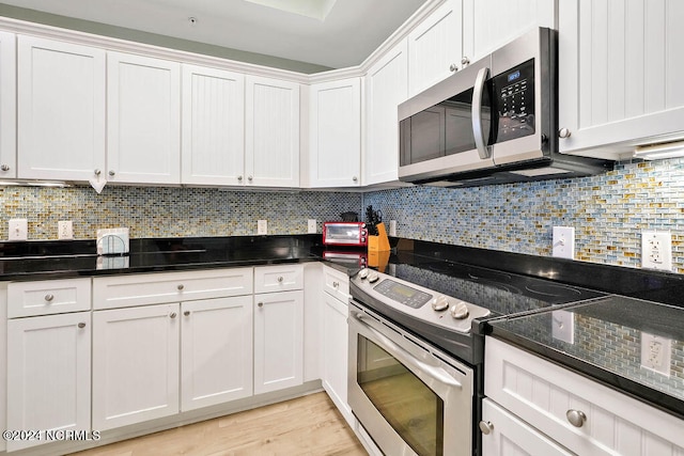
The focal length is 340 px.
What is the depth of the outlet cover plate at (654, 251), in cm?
109.4
